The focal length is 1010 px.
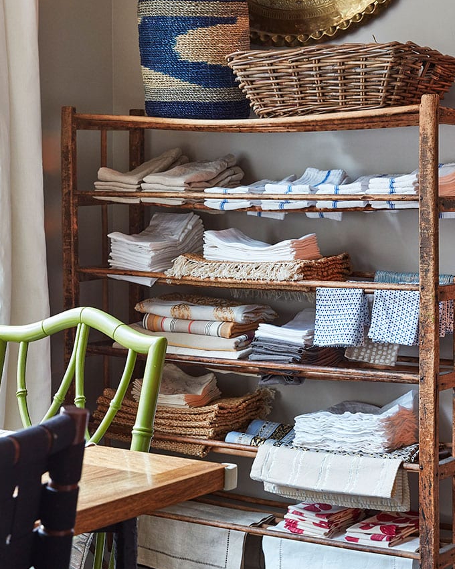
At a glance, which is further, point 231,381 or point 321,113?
point 231,381

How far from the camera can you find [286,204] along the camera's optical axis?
256 centimetres

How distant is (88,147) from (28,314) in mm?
639

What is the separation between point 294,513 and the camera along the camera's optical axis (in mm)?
2583

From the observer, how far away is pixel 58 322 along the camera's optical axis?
2.02 metres

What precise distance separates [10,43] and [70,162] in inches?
14.1

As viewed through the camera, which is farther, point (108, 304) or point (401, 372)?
point (108, 304)

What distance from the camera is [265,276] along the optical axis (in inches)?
102

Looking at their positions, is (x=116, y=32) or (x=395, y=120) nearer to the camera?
(x=395, y=120)

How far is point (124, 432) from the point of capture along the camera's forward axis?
2828mm

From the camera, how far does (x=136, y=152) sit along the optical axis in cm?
310

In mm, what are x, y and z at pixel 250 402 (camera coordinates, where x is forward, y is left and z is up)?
(2840, -65, -333)

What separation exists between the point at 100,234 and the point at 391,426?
119 centimetres

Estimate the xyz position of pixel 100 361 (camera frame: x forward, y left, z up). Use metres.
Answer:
(3.17, 0.40, -0.24)

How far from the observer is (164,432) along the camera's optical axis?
2.77 metres

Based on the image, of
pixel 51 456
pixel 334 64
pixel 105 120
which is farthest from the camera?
pixel 105 120

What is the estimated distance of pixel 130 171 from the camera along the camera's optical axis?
2956 mm

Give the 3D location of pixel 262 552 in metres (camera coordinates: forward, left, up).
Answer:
(2.98, -0.10, -0.79)

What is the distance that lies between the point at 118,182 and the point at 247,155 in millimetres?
400

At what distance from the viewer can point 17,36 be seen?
2.66 meters

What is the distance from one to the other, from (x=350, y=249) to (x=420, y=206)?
52cm

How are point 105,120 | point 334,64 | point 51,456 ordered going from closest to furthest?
point 51,456 < point 334,64 < point 105,120

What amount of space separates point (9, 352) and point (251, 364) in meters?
0.65
